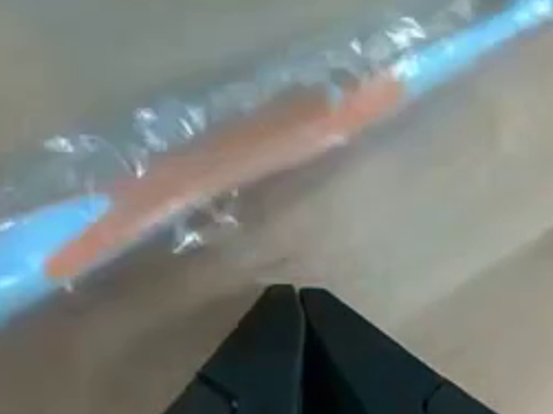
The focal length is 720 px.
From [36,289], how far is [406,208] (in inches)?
2.28

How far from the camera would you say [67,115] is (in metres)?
0.102

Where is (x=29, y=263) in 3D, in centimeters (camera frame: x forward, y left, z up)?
(9.8, 3.5, -0.8)

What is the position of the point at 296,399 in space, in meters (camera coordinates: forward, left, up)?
(0.069, -0.002, -0.019)

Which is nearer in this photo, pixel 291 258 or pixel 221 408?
pixel 221 408

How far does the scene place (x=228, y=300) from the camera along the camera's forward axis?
4.19 inches

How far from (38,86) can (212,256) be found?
0.116 ft

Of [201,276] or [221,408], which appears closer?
[221,408]

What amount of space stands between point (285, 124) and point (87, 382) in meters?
0.048

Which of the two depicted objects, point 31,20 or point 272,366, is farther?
point 31,20

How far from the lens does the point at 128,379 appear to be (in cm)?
10.2

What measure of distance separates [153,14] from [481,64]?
0.054 m

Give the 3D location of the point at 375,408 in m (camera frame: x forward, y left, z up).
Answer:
(0.068, -0.009, -0.019)

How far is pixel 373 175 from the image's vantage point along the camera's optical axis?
114 mm

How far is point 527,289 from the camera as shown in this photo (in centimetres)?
12.0

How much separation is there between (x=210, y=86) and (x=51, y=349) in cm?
4.5

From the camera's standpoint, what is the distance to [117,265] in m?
0.103

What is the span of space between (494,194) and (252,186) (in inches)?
1.60

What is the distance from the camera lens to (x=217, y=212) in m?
0.107

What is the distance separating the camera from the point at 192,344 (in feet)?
0.343

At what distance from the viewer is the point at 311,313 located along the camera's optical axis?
3.64 inches
